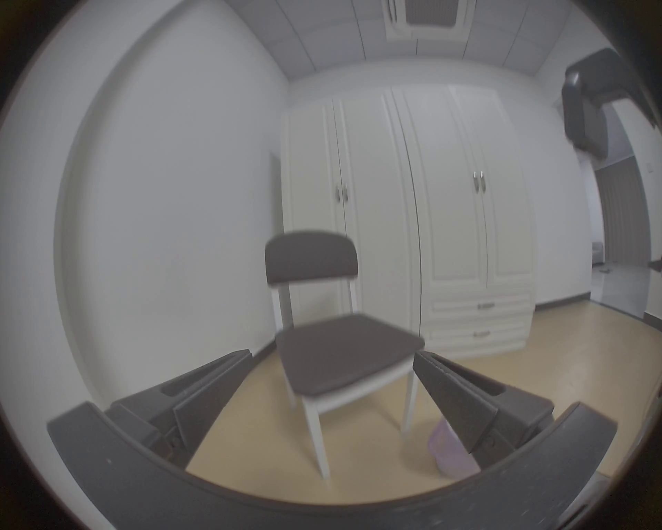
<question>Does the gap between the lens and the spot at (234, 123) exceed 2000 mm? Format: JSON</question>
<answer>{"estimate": false}</answer>
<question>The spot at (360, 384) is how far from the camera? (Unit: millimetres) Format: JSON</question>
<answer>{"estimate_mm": 374}</answer>
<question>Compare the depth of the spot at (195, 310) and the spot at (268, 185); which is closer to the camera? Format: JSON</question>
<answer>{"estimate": "spot at (195, 310)"}</answer>
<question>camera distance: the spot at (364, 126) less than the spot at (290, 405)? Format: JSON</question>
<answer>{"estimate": false}</answer>
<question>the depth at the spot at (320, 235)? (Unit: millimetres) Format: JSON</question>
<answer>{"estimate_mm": 722}</answer>
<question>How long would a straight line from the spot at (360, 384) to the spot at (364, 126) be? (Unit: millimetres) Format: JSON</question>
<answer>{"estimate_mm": 1245}</answer>
